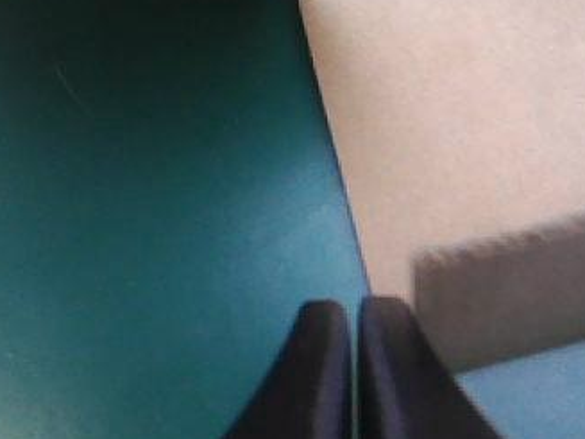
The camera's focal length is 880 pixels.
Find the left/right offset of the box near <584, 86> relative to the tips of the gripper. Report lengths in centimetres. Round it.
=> right: 6 cm
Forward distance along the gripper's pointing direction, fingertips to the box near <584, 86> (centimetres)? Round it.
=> ~10 cm
